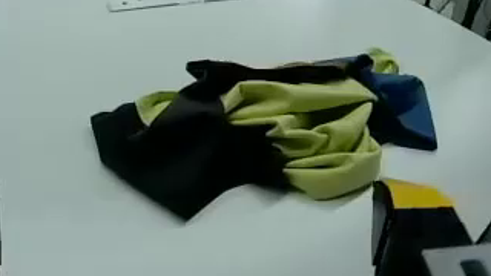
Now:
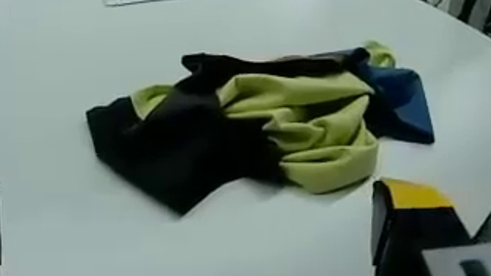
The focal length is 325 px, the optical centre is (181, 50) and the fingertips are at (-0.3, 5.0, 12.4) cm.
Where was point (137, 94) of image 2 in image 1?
[141, 100]
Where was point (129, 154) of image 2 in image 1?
[134, 160]
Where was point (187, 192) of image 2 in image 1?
[192, 198]
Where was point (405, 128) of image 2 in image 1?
[409, 134]
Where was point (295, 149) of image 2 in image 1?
[298, 156]
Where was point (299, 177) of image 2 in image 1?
[303, 183]
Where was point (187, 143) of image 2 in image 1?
[192, 150]
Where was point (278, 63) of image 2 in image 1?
[282, 70]
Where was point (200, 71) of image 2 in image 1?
[205, 78]
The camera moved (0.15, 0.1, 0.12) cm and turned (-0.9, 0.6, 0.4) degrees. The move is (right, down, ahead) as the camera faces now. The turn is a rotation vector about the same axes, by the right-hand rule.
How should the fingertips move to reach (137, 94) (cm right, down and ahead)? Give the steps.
Same point in image 1: (141, 100)
Lens distortion: small
Corrected for the turn = (141, 100) rotated by (0.9, -0.6, -0.4) degrees = (138, 95)
Shift in x = 138 - 137 = 1 px, too small to triangulate
Depth by eye ≈ 29.5 cm
Right of the camera = (x - centre x) · depth / focal length = (137 - 181) · 29.5 / 325 = -4.0 cm
Down from the camera = (y - centre y) · depth / focal length = (94 - 50) · 29.5 / 325 = 4.0 cm
From the fingertips = (right, down, depth) - fingertips = (-4.0, 4.0, 29.5) - (-0.3, 5.0, 12.4) = (-3.7, -1.0, 17.1) cm
Is that point where the fingertips would close? no
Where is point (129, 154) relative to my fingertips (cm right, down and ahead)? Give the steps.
Same point in image 1: (134, 160)
Lens distortion: small
Corrected for the turn = (134, 160) rotated by (0.9, -0.6, -0.4) degrees = (132, 155)
Shift in x = 132 - 129 = 3 px, too small to triangulate
Depth by eye ≈ 24.1 cm
Right of the camera ≈ -4.0 cm
Down from the camera ≈ 8.1 cm
From the fingertips = (right, down, depth) - fingertips = (-4.0, 8.1, 24.1) - (-0.3, 5.0, 12.4) = (-3.7, 3.1, 11.7) cm
Is that point where the fingertips would close? no
